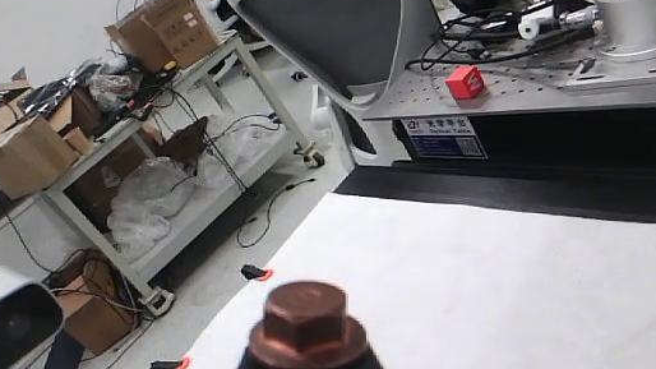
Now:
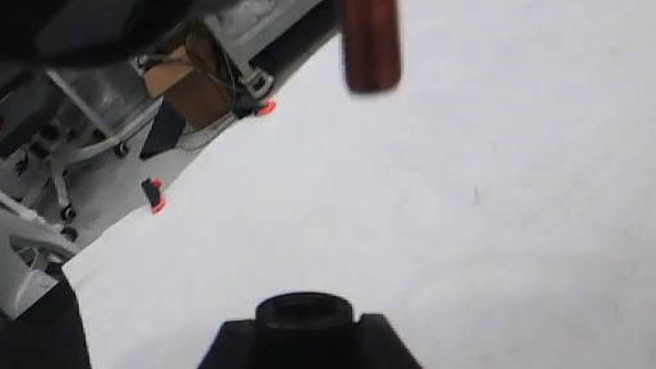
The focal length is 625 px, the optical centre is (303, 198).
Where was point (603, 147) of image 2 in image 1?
out of view
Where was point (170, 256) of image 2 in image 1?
out of view
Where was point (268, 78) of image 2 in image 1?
[168, 295]
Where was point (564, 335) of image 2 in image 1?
out of view
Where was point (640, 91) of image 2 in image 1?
[467, 355]
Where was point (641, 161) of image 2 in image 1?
out of view
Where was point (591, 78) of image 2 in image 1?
[434, 343]
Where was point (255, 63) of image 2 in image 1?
[154, 283]
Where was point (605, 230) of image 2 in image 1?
out of view
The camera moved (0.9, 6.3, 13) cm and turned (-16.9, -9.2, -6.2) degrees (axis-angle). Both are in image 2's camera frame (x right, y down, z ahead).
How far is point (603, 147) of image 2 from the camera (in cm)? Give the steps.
Match in image 1: out of view, so can't triangulate
Estimated depth ≈ 38.6 cm
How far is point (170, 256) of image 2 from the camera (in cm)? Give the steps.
Match in image 1: out of view, so can't triangulate
Estimated depth ≈ 58.3 cm
